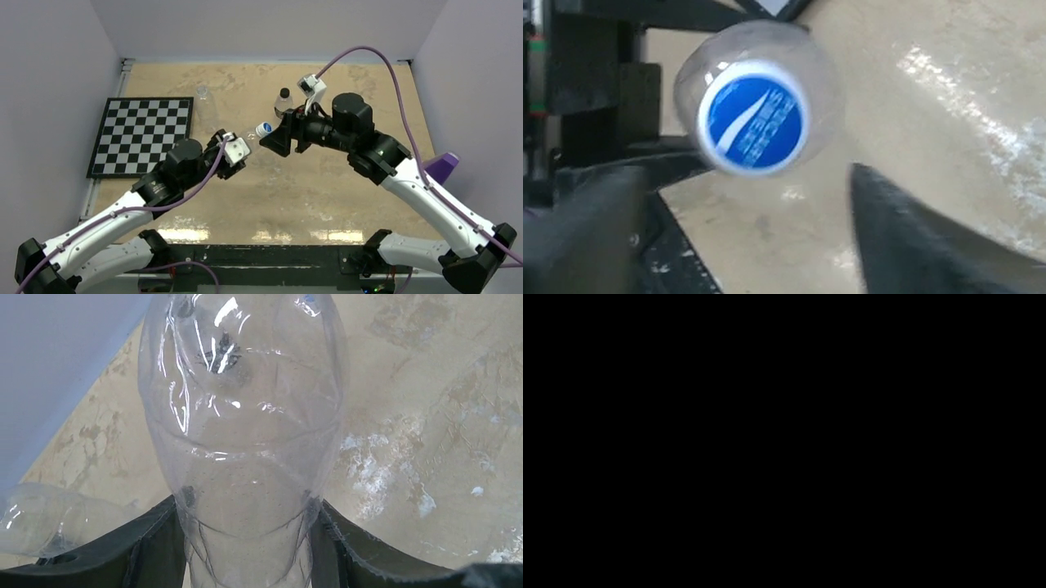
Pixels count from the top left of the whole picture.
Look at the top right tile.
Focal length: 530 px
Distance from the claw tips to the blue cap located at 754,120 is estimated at 25 mm.
